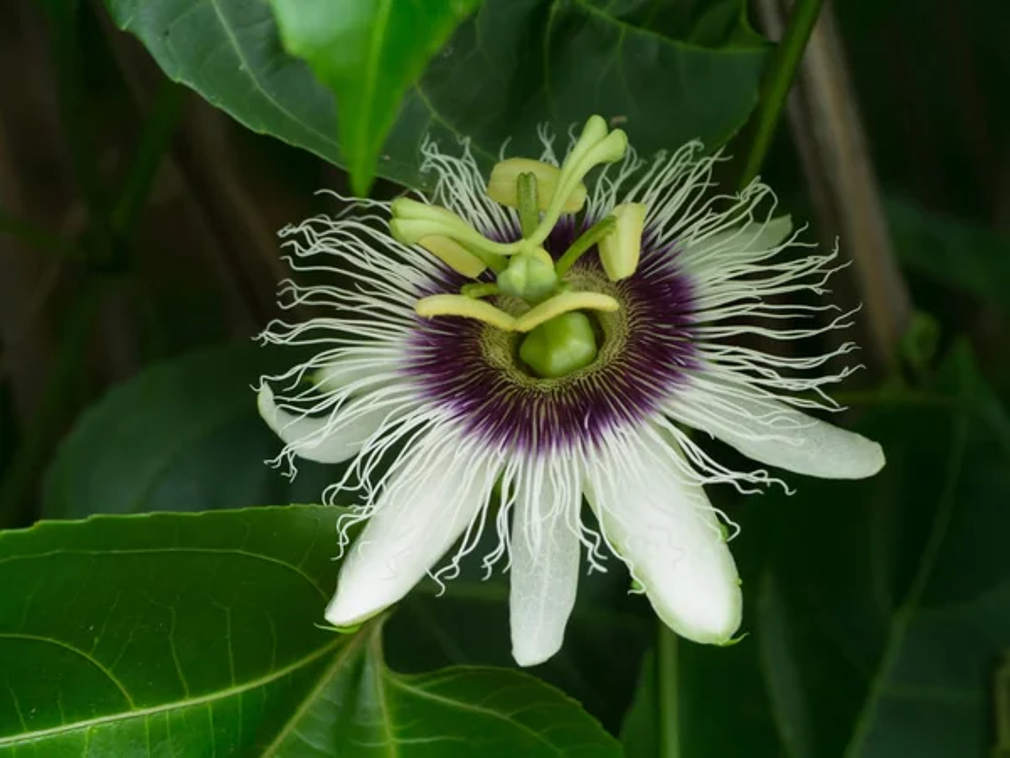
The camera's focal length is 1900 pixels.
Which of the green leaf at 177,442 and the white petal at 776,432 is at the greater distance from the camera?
Looks like the green leaf.

